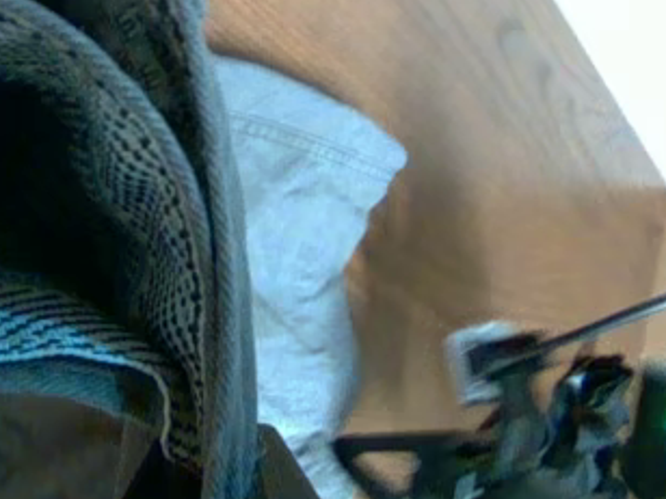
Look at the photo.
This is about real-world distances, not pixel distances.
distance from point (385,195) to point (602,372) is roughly forty-one centimetres
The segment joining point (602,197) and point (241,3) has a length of sixty-one centimetres.
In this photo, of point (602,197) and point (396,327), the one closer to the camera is point (396,327).
